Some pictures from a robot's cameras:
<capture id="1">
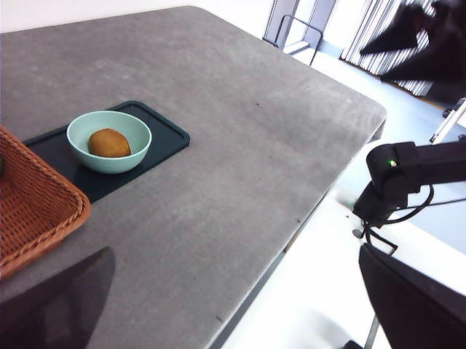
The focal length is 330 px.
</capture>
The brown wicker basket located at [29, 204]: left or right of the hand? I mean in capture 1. left
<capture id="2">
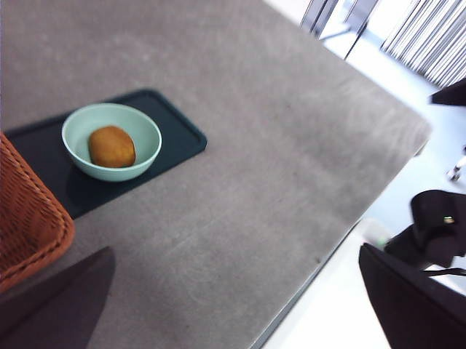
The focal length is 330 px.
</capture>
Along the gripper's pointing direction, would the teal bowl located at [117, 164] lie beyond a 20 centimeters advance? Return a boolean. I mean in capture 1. true
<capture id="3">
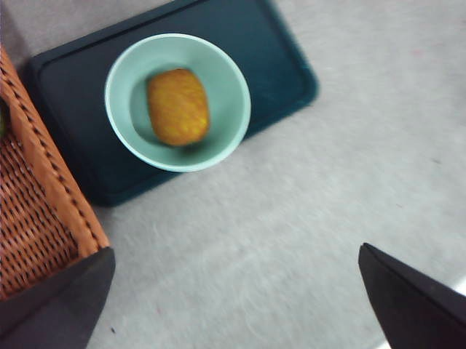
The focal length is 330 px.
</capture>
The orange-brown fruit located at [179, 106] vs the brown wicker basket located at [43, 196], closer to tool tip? orange-brown fruit
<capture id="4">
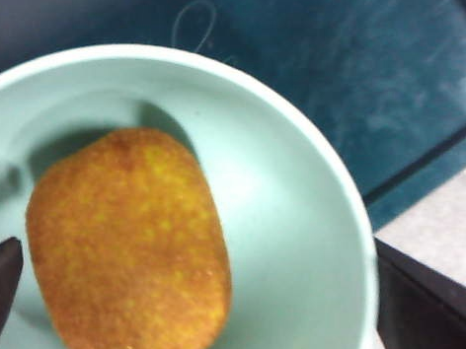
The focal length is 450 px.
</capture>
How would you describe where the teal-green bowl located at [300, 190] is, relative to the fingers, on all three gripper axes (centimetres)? 3.2 to the right, 1.1 up, 1.4 forward
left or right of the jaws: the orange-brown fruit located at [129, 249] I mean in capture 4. left
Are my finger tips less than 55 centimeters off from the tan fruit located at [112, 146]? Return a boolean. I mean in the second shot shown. true
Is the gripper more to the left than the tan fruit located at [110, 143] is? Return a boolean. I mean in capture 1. false
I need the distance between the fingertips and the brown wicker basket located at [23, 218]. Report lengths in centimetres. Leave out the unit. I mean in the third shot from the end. 34.0
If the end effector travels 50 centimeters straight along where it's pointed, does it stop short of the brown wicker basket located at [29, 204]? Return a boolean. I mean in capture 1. false
